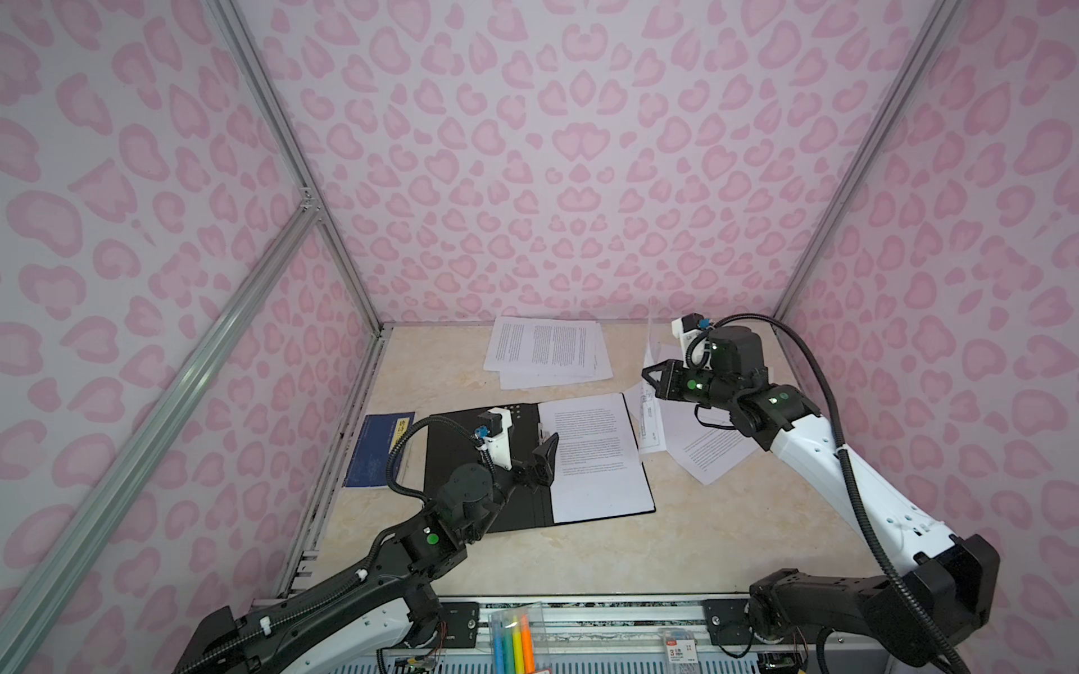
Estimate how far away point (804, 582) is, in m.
0.631
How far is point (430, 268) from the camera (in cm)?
112.4
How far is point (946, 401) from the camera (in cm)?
74.7
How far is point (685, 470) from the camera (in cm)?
93.3
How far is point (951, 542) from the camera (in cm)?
41.0
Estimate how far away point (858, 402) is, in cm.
96.1
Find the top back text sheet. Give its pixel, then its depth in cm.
(515, 345), 118.0 cm
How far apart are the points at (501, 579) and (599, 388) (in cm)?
49.6
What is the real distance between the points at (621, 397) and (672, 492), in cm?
25.5
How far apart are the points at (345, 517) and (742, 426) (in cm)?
80.7
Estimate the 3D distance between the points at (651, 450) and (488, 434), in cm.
29.8
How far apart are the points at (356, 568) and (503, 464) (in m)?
0.234
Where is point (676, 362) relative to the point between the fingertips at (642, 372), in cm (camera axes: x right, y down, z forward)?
3.3, -1.9, -10.5
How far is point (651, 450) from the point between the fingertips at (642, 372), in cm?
14.1
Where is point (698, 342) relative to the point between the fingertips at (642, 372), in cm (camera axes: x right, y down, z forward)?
6.5, -5.0, -11.7
